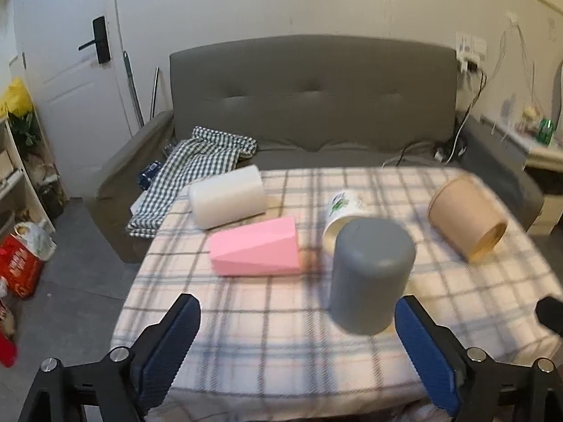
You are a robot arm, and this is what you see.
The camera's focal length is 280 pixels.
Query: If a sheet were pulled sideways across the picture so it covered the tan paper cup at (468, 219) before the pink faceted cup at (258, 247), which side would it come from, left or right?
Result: right
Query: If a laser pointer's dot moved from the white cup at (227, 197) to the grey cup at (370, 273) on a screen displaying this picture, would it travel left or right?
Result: right
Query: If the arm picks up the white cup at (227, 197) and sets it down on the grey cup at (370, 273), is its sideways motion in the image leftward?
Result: no
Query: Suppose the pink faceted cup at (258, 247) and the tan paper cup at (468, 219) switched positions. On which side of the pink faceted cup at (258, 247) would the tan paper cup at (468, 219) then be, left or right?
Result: left
